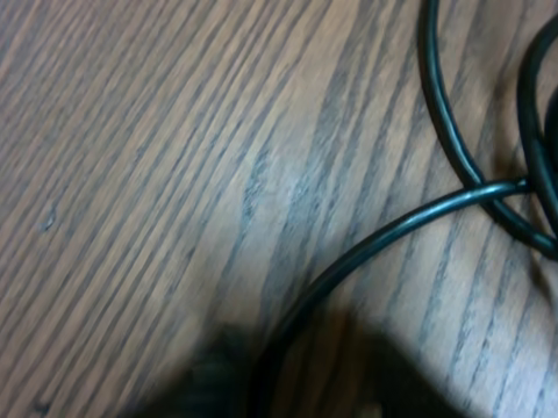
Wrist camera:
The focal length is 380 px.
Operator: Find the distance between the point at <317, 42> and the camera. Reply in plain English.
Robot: Measured from the camera, the point at <317, 42> is 0.112 m away.
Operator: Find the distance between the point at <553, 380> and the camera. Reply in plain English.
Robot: Measured from the camera, the point at <553, 380> is 0.091 m away.
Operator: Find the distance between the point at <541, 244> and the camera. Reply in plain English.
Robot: Measured from the camera, the point at <541, 244> is 0.095 m away.
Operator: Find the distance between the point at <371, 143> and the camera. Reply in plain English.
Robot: Measured from the camera, the point at <371, 143> is 0.106 m away.
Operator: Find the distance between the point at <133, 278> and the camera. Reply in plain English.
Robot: Measured from the camera, the point at <133, 278> is 0.106 m away.
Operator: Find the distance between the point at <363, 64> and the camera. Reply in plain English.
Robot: Measured from the camera, the point at <363, 64> is 0.110 m away.
